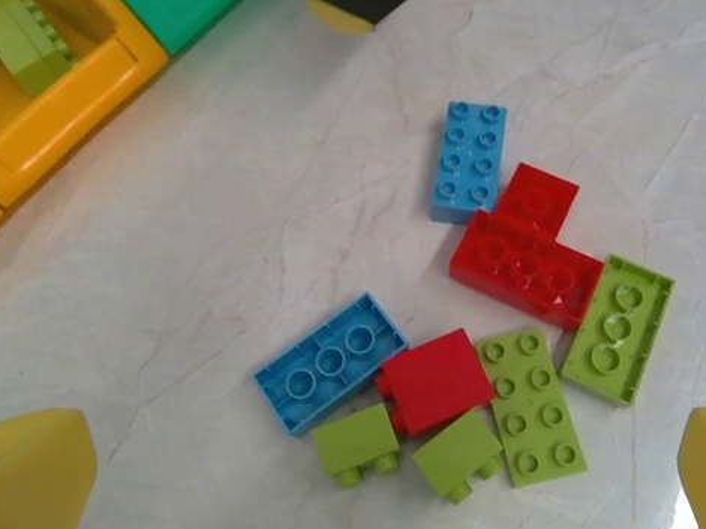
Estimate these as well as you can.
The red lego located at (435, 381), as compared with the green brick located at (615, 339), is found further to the left in the image.
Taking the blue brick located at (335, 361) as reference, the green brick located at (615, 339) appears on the right side in the photo.
